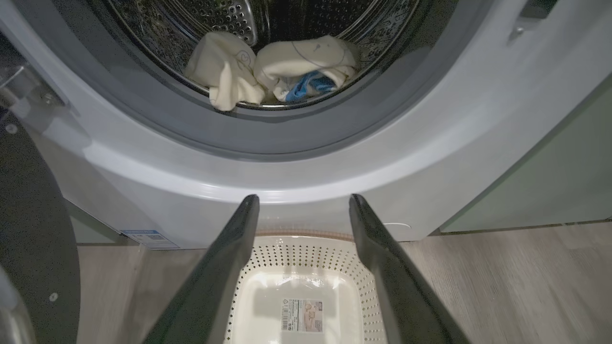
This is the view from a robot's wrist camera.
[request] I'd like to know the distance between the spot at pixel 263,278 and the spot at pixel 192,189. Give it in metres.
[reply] 0.281 m
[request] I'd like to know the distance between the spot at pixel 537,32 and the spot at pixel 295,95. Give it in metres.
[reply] 0.232 m
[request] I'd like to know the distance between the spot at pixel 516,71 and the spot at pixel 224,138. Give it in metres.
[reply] 0.286 m
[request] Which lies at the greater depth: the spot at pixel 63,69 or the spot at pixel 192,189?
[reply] the spot at pixel 192,189
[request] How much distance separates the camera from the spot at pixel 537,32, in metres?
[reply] 0.163 m
